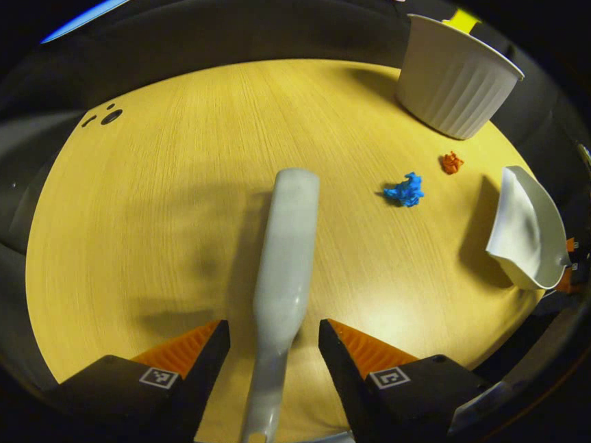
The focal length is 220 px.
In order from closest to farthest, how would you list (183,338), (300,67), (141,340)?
(183,338) → (141,340) → (300,67)

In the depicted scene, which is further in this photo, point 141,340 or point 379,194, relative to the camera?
point 379,194

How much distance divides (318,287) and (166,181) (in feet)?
0.645

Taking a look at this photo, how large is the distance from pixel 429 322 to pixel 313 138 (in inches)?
10.32

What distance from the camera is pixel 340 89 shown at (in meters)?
0.301

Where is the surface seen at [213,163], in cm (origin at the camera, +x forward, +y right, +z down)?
(21.6, -8.7, -7.1)

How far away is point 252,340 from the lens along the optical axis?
0.152 m

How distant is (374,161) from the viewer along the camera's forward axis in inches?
9.25

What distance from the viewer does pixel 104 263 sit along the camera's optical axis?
163mm

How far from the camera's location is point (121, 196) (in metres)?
0.194

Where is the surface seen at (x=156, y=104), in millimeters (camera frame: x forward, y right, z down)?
(263, -225, -229)

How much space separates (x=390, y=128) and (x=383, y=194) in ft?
0.441

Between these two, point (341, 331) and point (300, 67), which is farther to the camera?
point (300, 67)

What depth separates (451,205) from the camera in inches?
8.77

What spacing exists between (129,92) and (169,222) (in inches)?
16.33

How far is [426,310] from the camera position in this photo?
0.568 ft

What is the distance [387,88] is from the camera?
12.77 inches

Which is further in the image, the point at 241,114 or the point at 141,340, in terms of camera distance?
the point at 241,114

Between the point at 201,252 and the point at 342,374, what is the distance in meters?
0.156

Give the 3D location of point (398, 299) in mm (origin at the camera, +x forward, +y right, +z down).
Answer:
(177, 99, 81)

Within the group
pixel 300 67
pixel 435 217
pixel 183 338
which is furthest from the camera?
pixel 300 67

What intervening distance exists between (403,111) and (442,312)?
33.4cm

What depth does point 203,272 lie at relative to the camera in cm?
17.2
